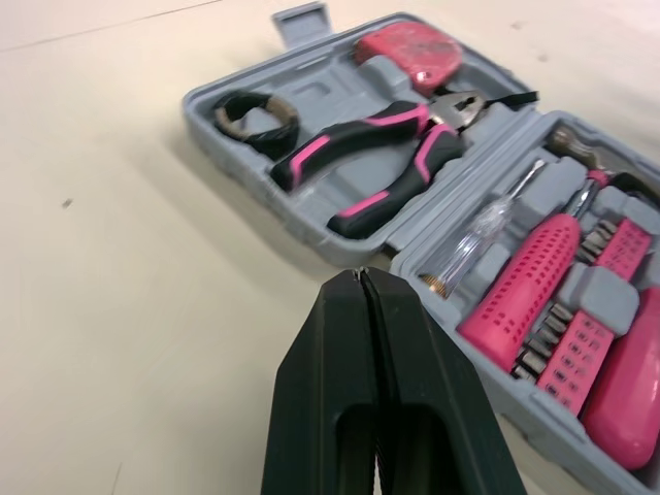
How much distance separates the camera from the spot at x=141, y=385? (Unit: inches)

5.2

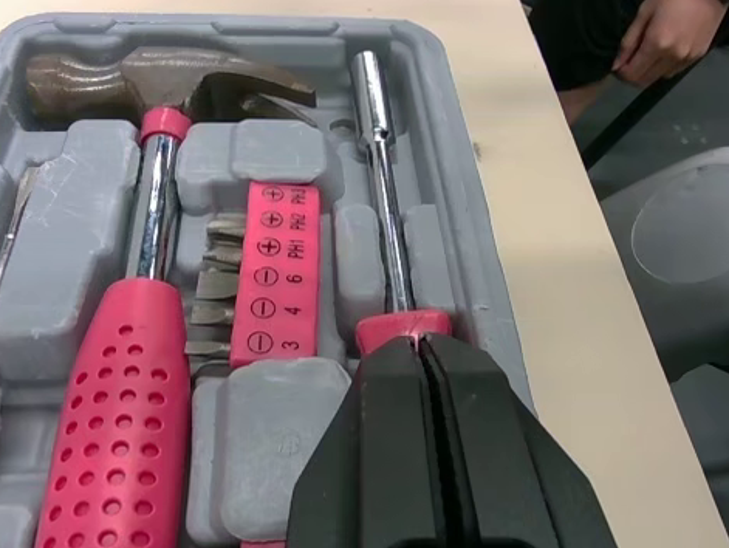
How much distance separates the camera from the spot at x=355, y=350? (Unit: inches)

4.7

